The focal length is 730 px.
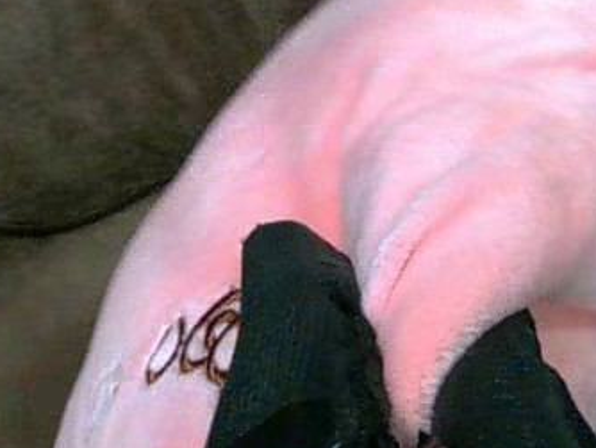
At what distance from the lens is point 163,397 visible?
0.434ft

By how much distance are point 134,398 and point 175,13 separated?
0.404 metres

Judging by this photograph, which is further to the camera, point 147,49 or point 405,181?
point 147,49

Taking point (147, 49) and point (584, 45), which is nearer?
point (584, 45)

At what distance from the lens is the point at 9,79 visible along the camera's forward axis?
0.495 meters

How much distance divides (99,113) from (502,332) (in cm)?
50.2

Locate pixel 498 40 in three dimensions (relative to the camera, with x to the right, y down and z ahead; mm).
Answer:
(37, -34, 132)

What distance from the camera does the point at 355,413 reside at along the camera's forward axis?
6.2 cm

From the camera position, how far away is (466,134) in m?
0.087

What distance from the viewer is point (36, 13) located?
48.0 cm

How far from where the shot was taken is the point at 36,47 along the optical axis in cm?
49.0

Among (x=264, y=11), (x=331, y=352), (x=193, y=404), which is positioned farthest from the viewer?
(x=264, y=11)

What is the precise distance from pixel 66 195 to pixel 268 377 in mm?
532

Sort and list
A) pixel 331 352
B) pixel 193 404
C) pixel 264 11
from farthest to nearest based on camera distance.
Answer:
pixel 264 11, pixel 193 404, pixel 331 352

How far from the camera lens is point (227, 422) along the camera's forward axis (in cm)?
6.4

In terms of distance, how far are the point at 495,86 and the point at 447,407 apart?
0.062m

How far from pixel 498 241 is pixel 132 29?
1.551 feet

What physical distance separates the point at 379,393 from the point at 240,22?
470 mm

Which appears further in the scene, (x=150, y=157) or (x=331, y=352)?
(x=150, y=157)

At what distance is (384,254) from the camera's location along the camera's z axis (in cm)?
7.6

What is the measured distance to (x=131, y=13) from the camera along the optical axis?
0.496m

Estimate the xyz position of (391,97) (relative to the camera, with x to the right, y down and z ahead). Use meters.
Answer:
(0.016, -0.021, 0.119)

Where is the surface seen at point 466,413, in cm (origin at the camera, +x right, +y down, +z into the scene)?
(1.5, 1.6, 6.3)
